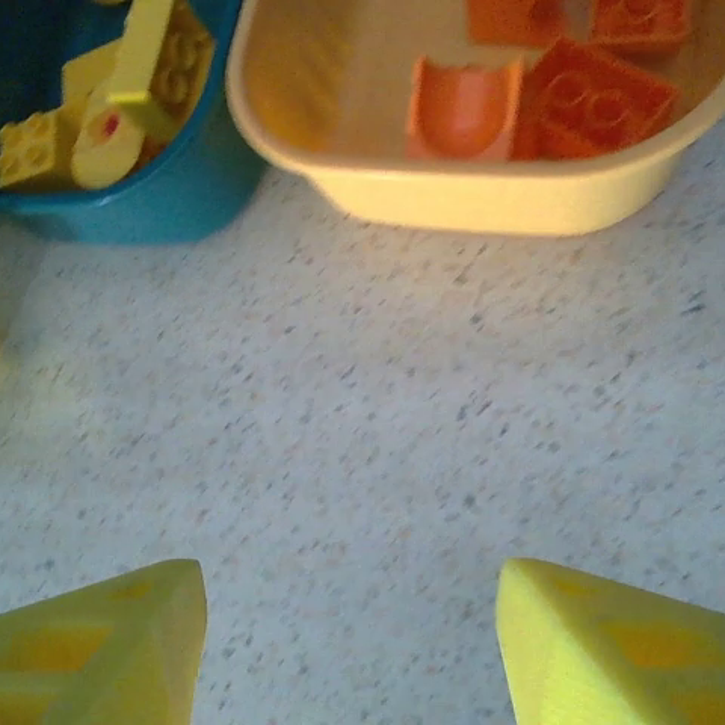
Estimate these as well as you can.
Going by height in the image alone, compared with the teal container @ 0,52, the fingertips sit lower.
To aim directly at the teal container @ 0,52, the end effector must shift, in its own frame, up.
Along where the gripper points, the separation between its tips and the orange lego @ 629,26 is 17.1 cm.
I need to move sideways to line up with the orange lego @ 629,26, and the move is 10.0 cm right.
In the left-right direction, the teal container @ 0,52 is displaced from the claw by 17.5 cm left.
